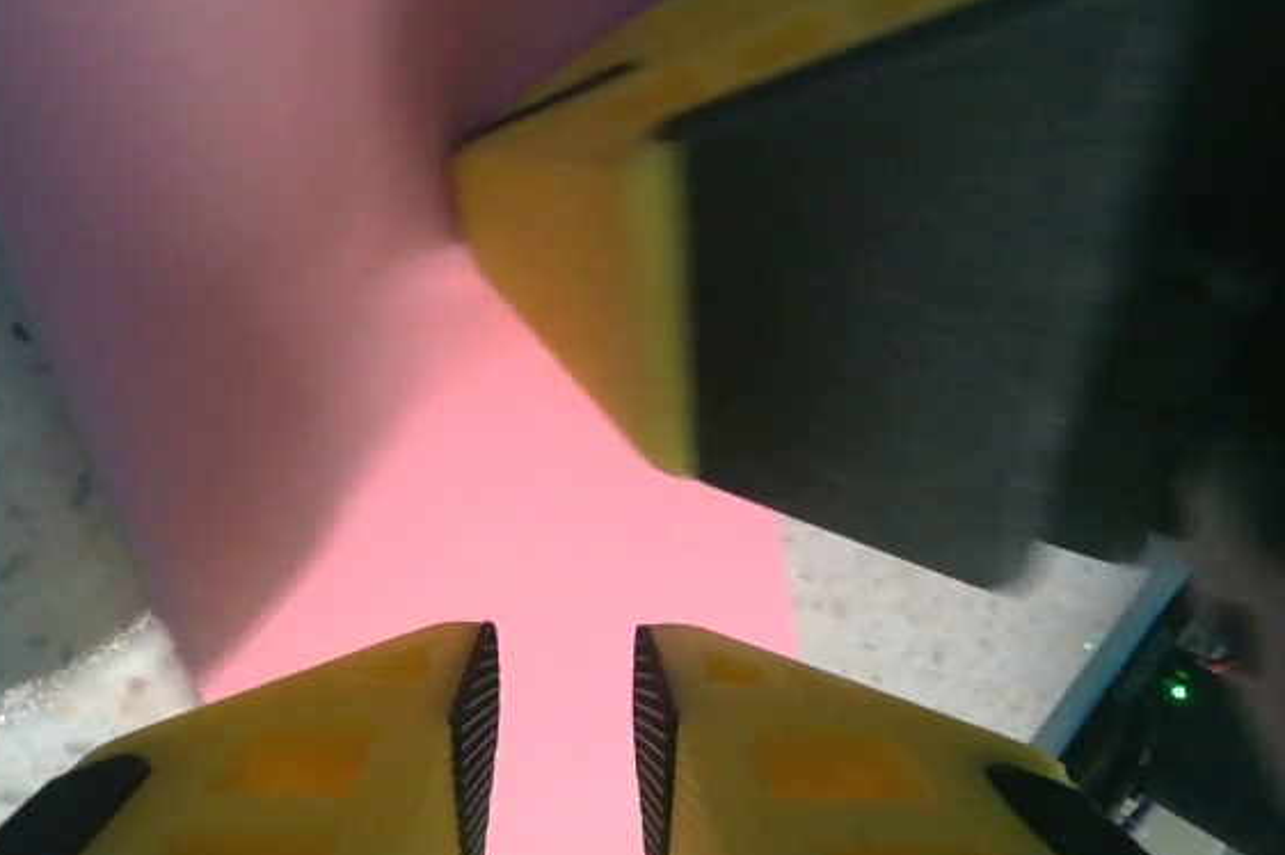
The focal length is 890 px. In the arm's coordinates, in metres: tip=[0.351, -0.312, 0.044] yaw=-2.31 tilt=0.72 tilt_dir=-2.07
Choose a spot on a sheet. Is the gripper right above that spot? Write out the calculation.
Sheet: pixel (508, 478)
Going straight down, the gripper lands at: (412, 546)
Offset right in the image: about 0.016 m
Offset up in the image: about 0.005 m
Image right, in the arm's axes = (cos(yaw), sin(yaw)) = (cos(-2.31), sin(-2.31)) = (-0.674, -0.739)
Image up, in the arm's axes = (-sin(yaw), cos(yaw)) = (0.739, -0.674)
Move = offset right * image right + offset up * image up = 0.016 * (-0.674, -0.739) + 0.005 * (0.739, -0.674) = (-0.007, -0.015) m
Goal = tip + move = (0.351, -0.312) + (-0.007, -0.015) = (0.344, -0.327) m
Distance to move = sqrt((-0.007)^2 + (-0.015)^2) = 0.017 m
Lined up (within 0.02 m)? 0.017 < 0.02, so yes
